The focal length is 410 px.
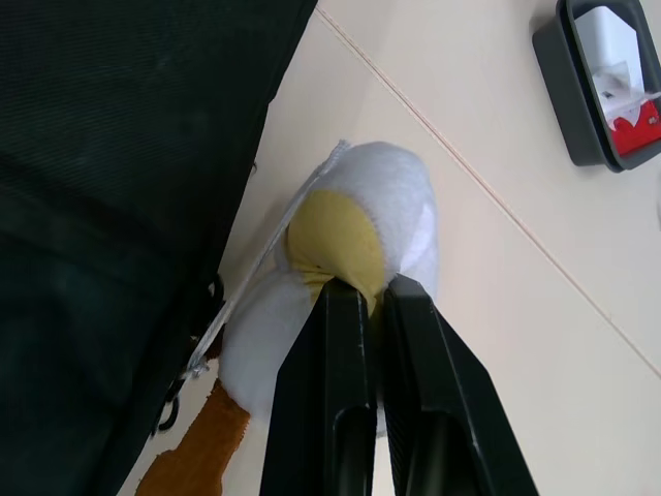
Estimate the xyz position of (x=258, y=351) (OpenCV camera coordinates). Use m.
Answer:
(-0.017, 0.024, 0.095)

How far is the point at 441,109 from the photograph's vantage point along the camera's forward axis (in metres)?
0.23

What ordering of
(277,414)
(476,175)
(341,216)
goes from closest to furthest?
(277,414)
(341,216)
(476,175)

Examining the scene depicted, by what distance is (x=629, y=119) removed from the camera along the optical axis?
1.010 ft

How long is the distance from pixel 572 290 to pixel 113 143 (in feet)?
0.92

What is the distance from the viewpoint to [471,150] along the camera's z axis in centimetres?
23.6

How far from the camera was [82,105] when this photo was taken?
0.10m

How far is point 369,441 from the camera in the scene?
2.39 inches

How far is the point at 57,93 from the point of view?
0.10m

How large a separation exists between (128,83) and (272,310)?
0.08m

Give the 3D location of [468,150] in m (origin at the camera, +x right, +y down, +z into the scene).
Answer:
(0.080, -0.057, 0.235)

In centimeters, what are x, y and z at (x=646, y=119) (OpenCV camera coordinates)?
(24.6, -10.1, 31.2)

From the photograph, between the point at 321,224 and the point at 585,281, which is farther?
the point at 585,281

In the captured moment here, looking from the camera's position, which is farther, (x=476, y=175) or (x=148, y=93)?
(x=476, y=175)

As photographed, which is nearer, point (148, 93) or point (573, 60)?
point (148, 93)

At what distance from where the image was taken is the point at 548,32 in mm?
264

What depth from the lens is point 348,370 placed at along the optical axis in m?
0.06

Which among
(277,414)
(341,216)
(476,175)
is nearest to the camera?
(277,414)

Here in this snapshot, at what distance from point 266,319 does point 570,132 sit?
0.28 meters

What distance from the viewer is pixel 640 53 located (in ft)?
0.95

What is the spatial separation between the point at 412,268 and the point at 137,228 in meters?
0.08

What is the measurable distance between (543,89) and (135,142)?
0.925ft

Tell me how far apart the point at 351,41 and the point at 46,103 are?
5.68 inches
